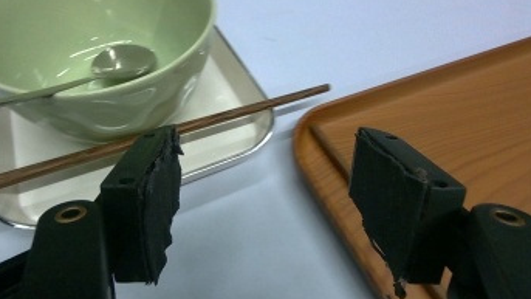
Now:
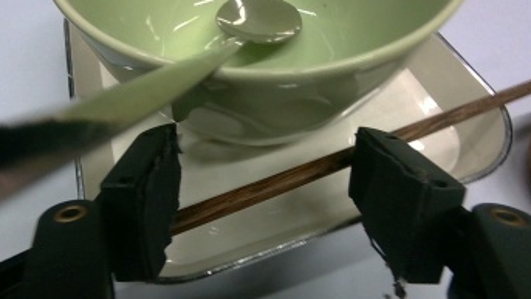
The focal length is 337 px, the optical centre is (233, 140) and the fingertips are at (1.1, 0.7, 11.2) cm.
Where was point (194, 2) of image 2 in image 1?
[76, 54]
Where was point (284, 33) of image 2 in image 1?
[141, 68]
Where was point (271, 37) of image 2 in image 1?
[132, 73]
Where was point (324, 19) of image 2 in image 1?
[172, 58]
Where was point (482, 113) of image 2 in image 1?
[256, 113]
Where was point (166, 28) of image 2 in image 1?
[51, 75]
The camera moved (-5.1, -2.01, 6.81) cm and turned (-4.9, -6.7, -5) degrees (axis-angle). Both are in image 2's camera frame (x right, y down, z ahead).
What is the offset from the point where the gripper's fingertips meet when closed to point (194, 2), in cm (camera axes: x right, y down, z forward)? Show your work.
Match in image 1: (76, 54)
Lens distortion: small
Corrected for the turn = (76, 54) rotated by (4.9, 6.7, 5) degrees = (127, 16)
Disparity in x = 127 - 194 = -67 px
Pixels from centre = 127 - 233 = -106 px
Depth = (focal length × move right - pixels from centre × move ahead) / disparity = (337 × (-5.1) - (-106) × 6.81) / (-67) = (-1718.7 - (-721.86)) / (-67) = -996.84 / (-67) = 14.9 cm
Right of the camera = (x - centre x) × depth / focal length = (194 - 233) × 14.9 / 337 = -1.7 cm
Down from the camera = (y - centre y) × depth / focal length = (2 - 140) × 14.9 / 337 = -6.1 cm
Offset = (right, down, depth) - fingertips = (-1.7, -6.1, 14.9) - (1.1, 0.7, 11.2) = (-2.8, -6.8, 3.7) cm
Between the fingers? no
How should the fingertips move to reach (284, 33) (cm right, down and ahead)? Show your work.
Match in image 1: (141, 68)
Lens distortion: small
Corrected for the turn = (141, 68) rotated by (4.9, 6.7, 5) degrees = (188, 33)
Disparity in x = 188 - 284 = -96 px
Pixels from centre = 188 - 233 = -45 px
Depth = (focal length × move right - pixels from centre × move ahead) / disparity = (337 × (-5.1) - (-45) × 6.81) / (-96) = (-1718.7 - (-306.45)) / (-96) = -1412.25 / (-96) = 14.7 cm
Right of the camera = (x - centre x) × depth / focal length = (284 - 233) × 14.7 / 337 = 2.2 cm
Down from the camera = (y - centre y) × depth / focal length = (33 - 140) × 14.7 / 337 = -4.7 cm
Offset = (right, down, depth) - fingertips = (2.2, -4.7, 14.7) - (1.1, 0.7, 11.2) = (1.1, -5.4, 3.5) cm
Between the fingers? no
